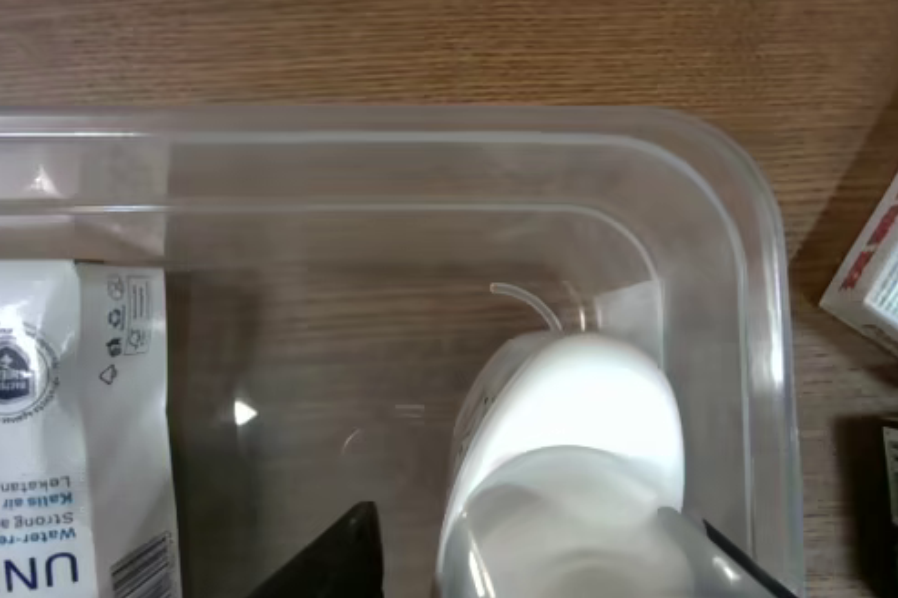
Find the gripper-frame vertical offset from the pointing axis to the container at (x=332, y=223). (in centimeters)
up: 2.3 cm

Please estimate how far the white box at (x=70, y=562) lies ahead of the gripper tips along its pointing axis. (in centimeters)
2.0 cm

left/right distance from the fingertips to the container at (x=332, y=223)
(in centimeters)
left: 6.1 cm

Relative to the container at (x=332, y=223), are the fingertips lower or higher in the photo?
lower

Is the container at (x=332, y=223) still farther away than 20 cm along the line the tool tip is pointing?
no

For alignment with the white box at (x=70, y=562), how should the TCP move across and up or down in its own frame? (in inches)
left: 3.9 in, down: 1.2 in

